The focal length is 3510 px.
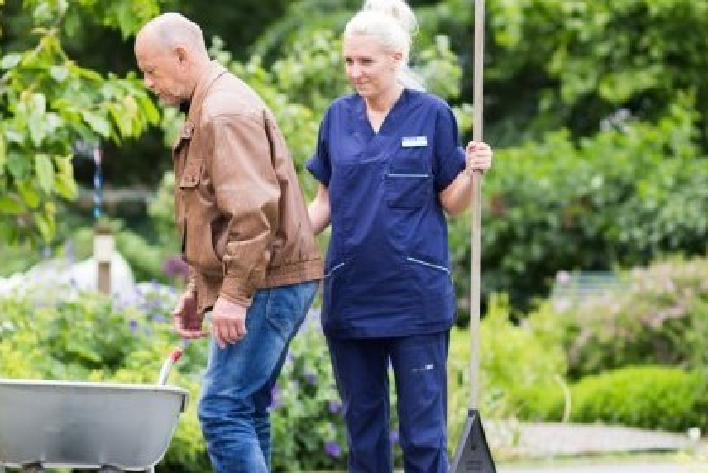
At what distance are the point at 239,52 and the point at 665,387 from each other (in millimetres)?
26122

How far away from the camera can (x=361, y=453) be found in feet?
37.5

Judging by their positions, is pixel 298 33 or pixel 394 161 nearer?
pixel 394 161

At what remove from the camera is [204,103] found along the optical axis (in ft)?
34.8

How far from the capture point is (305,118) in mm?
25391

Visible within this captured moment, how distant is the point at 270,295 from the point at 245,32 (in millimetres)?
40408

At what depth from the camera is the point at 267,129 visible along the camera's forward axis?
420 inches

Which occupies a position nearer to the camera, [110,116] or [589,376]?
[110,116]

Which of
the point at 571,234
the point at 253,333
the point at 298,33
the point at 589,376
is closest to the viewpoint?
the point at 253,333

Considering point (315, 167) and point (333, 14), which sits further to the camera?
point (333, 14)

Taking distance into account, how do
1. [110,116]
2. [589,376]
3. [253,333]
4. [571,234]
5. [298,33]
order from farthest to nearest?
[298,33]
[571,234]
[589,376]
[110,116]
[253,333]

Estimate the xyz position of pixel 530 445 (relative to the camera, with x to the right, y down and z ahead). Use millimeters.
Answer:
(1065, 1265, 21226)

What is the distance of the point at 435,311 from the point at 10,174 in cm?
637

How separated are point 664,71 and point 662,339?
181 inches

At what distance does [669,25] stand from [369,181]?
65.5 ft

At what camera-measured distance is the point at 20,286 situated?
1860 centimetres

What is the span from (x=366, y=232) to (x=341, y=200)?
19 centimetres

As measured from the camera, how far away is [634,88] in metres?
31.7

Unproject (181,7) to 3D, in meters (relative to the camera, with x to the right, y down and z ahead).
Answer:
(-2.33, -3.08, 47.24)

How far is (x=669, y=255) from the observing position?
3038 cm

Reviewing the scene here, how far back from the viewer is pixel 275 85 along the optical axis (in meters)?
30.0

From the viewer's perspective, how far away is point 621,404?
80.7 ft

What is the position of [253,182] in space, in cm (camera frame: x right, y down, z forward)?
(-30, -16, 1040)
